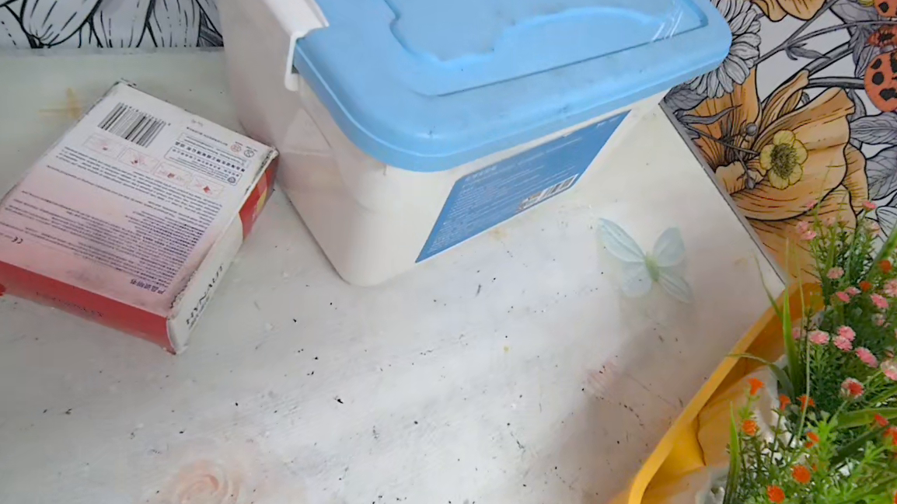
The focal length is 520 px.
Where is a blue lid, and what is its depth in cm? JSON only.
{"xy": [507, 12], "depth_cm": 30.1}
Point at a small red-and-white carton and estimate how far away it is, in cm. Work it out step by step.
Pixel: (113, 235)
Opposite edges: (71, 312), (165, 102)
Size in the image = sqrt((165 - 71)**2 + (312 - 102)**2) = 230 px
Real size ~ 13.6 cm
Depth = focal length * real size / size in the image = 520 * 13.6 / 230 = 30.7 cm
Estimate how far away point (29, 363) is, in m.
0.281
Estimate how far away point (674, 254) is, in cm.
53.8
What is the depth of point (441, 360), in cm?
37.8
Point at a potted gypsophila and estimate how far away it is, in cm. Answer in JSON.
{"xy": [860, 422], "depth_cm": 27.2}
